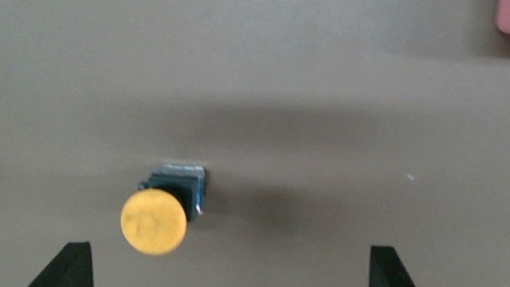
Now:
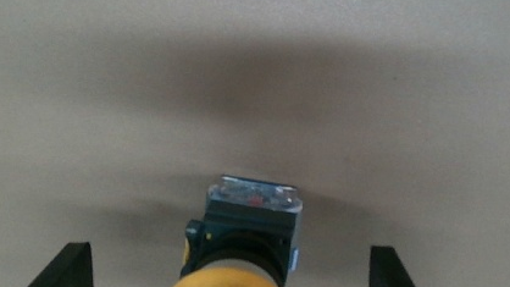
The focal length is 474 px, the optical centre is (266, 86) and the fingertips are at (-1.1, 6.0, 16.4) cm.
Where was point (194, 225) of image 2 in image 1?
[143, 184]
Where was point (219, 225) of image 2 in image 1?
[155, 182]
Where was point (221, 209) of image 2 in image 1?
[158, 176]
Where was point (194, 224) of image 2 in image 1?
[143, 183]
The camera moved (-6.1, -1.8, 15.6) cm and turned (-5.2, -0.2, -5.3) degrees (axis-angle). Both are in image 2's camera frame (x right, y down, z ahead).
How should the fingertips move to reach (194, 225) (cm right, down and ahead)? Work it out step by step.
In image 1: (143, 184)
Lens distortion: small
With the camera's turn undone = (143, 184) rotated by (5.2, 0.2, 5.3) degrees = (140, 128)
Disparity in y = 128 - 225 = -97 px
Pixels from centre = 128 - 86 = 42 px
Depth = (focal length × move down - pixels from centre × move ahead) / disparity = (474 × (-1.8) - 42 × 15.6) / (-97) = (-853.2 - 655.2) / (-97) = -1508.4 / (-97) = 15.6 cm
Right of the camera = (x - centre x) × depth / focal length = (194 - 266) × 15.6 / 474 = -2.4 cm
Down from the camera = (y - centre y) × depth / focal length = (225 - 86) × 15.6 / 474 = 4.6 cm
From the fingertips = (right, down, depth) - fingertips = (-2.4, 4.6, 15.6) - (-1.1, 6.0, 16.4) = (-1.3, -1.4, -0.8) cm
Would the fingertips close on that exact spot? maybe
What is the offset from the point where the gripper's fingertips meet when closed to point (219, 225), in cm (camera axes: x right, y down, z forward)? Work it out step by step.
In image 1: (155, 182)
Lens distortion: small
With the camera's turn undone = (155, 182) rotated by (5.2, 0.2, 5.3) degrees = (152, 128)
Disparity in y = 128 - 225 = -97 px
Pixels from centre = 128 - 86 = 42 px
Depth = (focal length × move down - pixels from centre × move ahead) / disparity = (474 × (-1.8) - 42 × 15.6) / (-97) = (-853.2 - 655.2) / (-97) = -1508.4 / (-97) = 15.6 cm
Right of the camera = (x - centre x) × depth / focal length = (219 - 266) × 15.6 / 474 = -1.5 cm
Down from the camera = (y - centre y) × depth / focal length = (225 - 86) × 15.6 / 474 = 4.6 cm
From the fingertips = (right, down, depth) - fingertips = (-1.5, 4.6, 15.6) - (-1.1, 6.0, 16.4) = (-0.4, -1.4, -0.8) cm
Would the fingertips close on that exact spot? maybe
